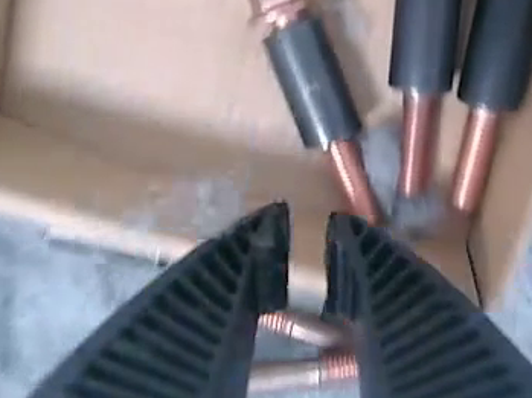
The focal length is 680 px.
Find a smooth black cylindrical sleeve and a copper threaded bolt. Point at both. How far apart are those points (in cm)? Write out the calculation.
Smooth black cylindrical sleeve: at (304, 60), depth ≈ 19.1 cm
Copper threaded bolt: at (334, 368), depth ≈ 20.7 cm
Offset across the image ≈ 9.2 cm
Depth offset = 20.7 − 19.1 = 1.6 cm
Distance = √(offset across the image² + depth offset²) = √(9.2² + 1.6²) = 9.3 cm
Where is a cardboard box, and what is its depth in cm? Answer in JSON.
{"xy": [87, 67], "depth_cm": 21.3}
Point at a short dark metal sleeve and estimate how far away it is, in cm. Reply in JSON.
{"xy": [511, 19], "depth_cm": 18.3}
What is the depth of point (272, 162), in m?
0.212
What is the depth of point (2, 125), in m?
0.211
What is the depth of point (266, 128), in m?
0.211
